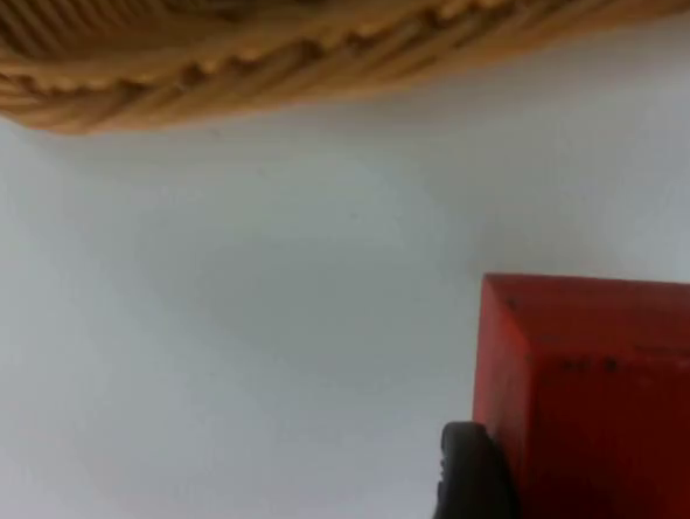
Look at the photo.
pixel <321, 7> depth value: 0.191 meters
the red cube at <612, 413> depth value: 0.091 meters
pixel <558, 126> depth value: 0.196 meters
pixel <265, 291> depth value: 0.220 meters
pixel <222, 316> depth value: 0.224 meters
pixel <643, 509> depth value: 0.092 meters
